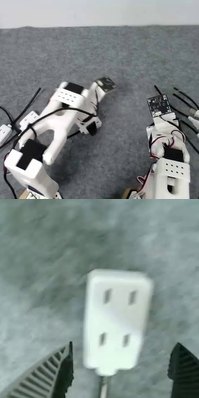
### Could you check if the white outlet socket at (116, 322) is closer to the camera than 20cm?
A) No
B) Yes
B

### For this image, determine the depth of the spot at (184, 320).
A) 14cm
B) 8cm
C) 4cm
A

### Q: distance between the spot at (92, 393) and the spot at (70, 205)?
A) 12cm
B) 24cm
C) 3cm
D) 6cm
A

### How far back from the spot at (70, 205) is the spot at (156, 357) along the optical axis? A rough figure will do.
3cm.

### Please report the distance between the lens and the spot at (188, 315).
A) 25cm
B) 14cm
B

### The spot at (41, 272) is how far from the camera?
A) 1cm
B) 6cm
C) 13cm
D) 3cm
C

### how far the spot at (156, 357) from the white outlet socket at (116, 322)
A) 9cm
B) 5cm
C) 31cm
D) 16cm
B

